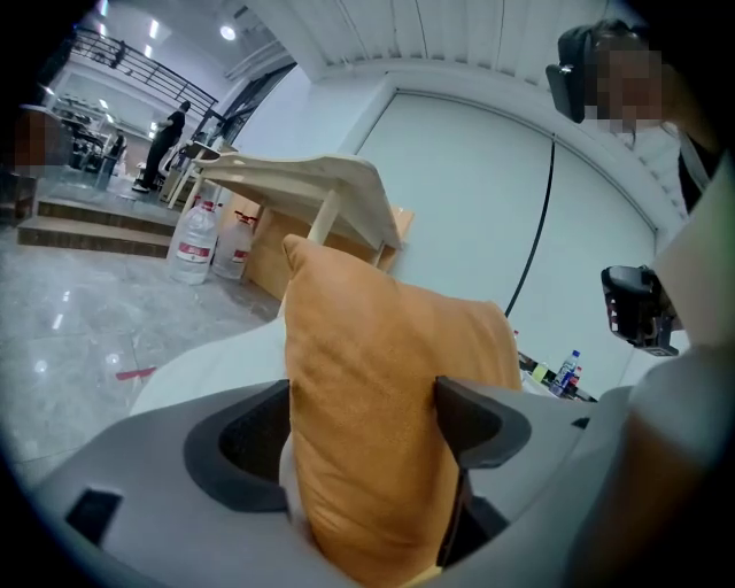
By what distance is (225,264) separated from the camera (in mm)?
1143

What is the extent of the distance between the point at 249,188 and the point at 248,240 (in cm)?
62.1

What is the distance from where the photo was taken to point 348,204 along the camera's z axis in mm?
504

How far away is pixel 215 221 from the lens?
0.83m

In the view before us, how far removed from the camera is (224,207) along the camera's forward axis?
5.167 feet

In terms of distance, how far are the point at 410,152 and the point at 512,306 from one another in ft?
5.03

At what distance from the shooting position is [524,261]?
1.02 meters

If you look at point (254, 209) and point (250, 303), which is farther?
point (254, 209)

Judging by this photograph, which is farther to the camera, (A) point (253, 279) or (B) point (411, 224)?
(A) point (253, 279)

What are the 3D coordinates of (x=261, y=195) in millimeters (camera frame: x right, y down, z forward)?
(-642, -622, 889)

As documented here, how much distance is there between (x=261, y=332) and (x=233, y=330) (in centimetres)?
74.3

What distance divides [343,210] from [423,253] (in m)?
0.90

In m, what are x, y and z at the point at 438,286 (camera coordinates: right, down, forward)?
(0.533, -0.076, 1.230)

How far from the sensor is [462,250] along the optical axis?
1.17 metres

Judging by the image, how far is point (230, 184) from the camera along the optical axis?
740mm

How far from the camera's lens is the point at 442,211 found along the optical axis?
47.44 inches

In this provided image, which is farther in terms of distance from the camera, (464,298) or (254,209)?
(254,209)
